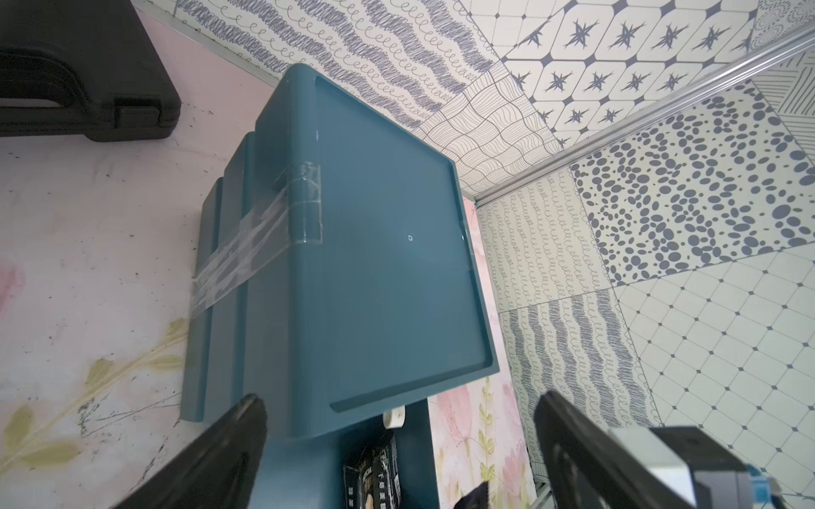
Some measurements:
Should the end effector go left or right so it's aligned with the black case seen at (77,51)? Left
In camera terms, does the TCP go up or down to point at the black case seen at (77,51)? Up
